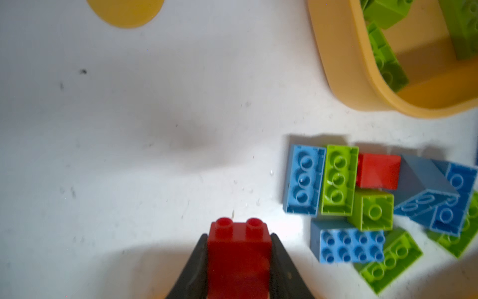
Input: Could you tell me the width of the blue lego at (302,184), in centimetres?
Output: Approximately 3.6 centimetres.
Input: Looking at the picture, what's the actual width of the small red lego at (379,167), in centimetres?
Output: Approximately 4.2 centimetres.
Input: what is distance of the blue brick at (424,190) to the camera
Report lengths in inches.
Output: Approximately 5.7 inches.
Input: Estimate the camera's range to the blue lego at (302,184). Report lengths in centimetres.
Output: Approximately 16.7 centimetres.
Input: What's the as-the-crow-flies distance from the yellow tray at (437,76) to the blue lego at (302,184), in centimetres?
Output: Approximately 17.1 centimetres.
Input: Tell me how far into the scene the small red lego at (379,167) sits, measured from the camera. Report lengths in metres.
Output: Approximately 0.164 metres.
